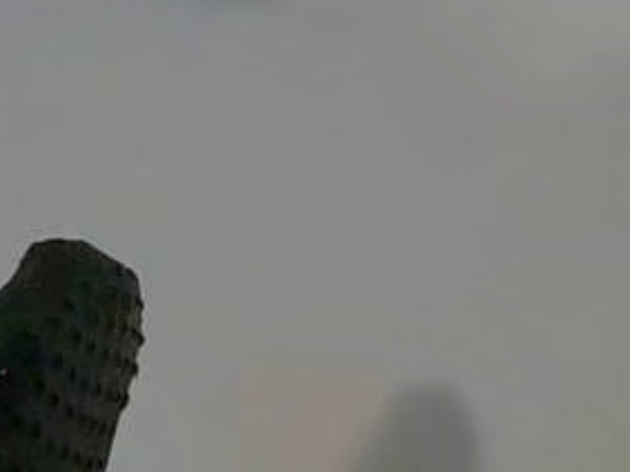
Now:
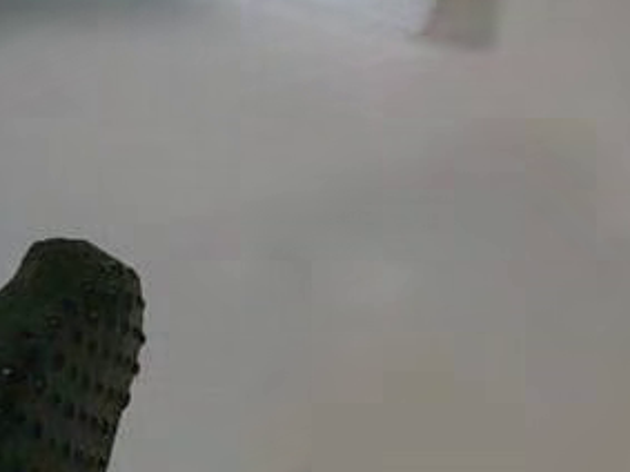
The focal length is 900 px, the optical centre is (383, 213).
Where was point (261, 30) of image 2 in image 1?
out of view
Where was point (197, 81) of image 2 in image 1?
out of view
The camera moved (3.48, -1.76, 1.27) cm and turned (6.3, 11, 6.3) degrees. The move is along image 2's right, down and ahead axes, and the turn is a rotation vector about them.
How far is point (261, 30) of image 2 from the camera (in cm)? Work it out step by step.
Same point in image 1: out of view, so can't triangulate
Depth ≈ 29.7 cm
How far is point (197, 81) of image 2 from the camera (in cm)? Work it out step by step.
Same point in image 1: out of view, so can't triangulate
Depth ≈ 26.8 cm
